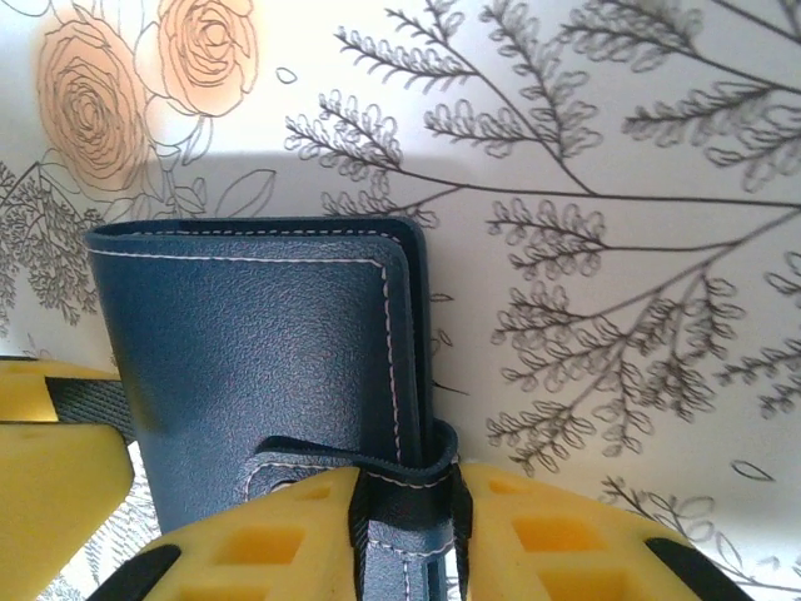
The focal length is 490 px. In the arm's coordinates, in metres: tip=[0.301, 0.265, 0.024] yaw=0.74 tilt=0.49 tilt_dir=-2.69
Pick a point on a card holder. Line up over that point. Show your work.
Card holder: pixel (257, 331)
Going straight down, the gripper lands at: (410, 486)
Error right in the picture ≈ -0.029 m
Error up in the picture ≈ 0.029 m
Picture right, in the arm's axes = (cos(yaw), sin(yaw)) = (cos(0.74), sin(0.74)) = (0.738, 0.674)
Picture up, in the arm's axes = (-sin(yaw), cos(yaw)) = (-0.674, 0.738)
Move = error right × picture right + error up × picture up = -0.029 × (0.738, 0.674) + 0.029 × (-0.674, 0.738) = (-0.041, 0.002) m
Goal = tip + move = (0.301, 0.265) + (-0.041, 0.002) = (0.260, 0.267) m
Distance to move = √((-0.041)² + 0.002²) = 0.041 m
Lined up to begin with (within 0.02 m)? 0.041 ≥ 0.02, so no
